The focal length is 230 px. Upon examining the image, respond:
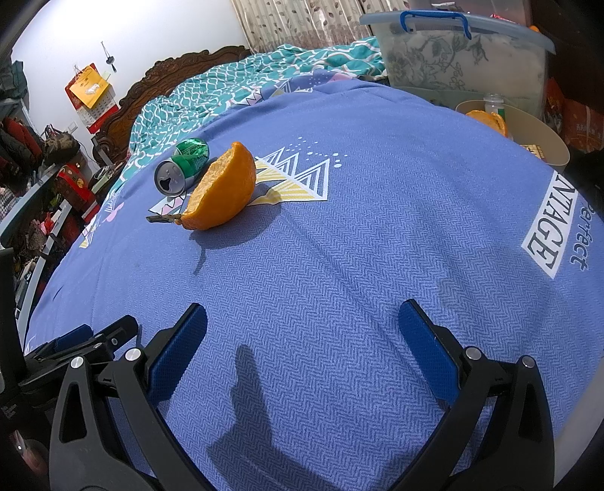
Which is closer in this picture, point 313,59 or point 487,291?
point 487,291

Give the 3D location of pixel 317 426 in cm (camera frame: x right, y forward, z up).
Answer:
(0.7, 8.6, -8.8)

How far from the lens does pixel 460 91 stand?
1.058 feet

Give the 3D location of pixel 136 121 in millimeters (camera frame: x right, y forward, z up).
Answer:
(-1360, 1369, 1005)

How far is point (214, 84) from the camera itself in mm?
1511

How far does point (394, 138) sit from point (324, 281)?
0.609ft

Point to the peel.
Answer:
(223, 188)

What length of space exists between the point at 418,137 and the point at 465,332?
208 millimetres

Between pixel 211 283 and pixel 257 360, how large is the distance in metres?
0.075

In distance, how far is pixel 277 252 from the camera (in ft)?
0.546

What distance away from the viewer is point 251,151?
12.37 inches

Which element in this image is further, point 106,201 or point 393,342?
point 106,201

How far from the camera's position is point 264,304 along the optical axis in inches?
5.56

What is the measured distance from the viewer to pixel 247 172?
178mm

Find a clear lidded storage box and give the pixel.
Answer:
[460, 52]

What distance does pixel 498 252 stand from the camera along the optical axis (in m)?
0.109

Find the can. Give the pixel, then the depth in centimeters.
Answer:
(181, 166), 27.4 centimeters

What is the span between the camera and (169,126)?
3.475 feet

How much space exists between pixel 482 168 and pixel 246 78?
1.761 metres

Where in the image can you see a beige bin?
[529, 132]

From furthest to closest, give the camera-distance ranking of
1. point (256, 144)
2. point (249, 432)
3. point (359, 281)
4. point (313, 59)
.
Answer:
1. point (313, 59)
2. point (256, 144)
3. point (359, 281)
4. point (249, 432)
